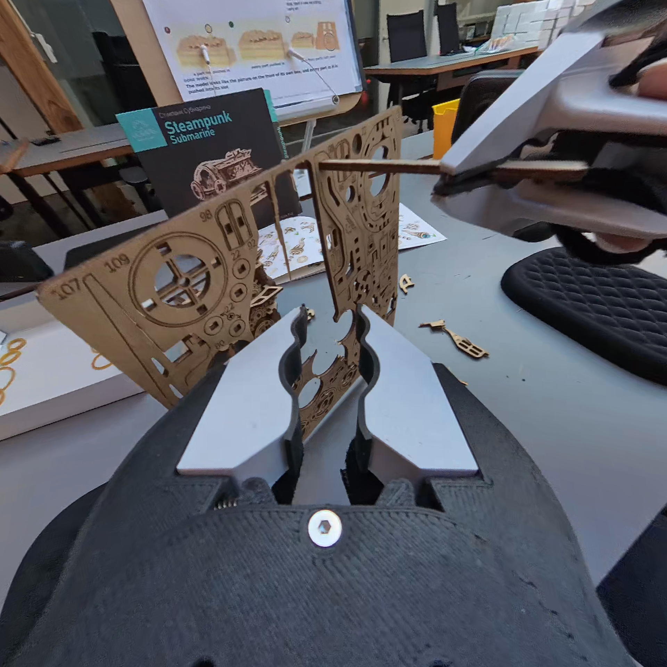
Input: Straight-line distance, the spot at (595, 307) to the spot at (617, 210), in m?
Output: 0.225 m
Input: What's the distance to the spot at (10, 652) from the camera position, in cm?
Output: 14.0 cm
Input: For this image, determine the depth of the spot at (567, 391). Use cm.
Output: 22.7 cm
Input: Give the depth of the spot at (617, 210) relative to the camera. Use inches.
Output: 3.6 in
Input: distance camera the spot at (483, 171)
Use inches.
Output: 3.3 in
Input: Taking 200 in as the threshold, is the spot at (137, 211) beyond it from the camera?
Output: nope
